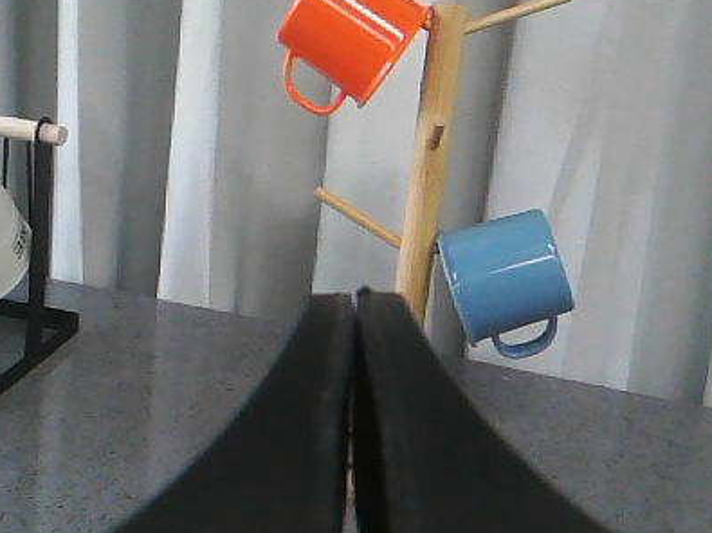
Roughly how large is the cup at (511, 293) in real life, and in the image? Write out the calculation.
Real size ≈ 9.2 cm
Edges: (489, 222), (531, 356)
Size in pixels = √((531 − 489)² + (356 − 222)²) = 140 px
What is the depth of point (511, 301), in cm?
53.0
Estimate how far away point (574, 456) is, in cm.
59.5
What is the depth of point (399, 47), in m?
0.506
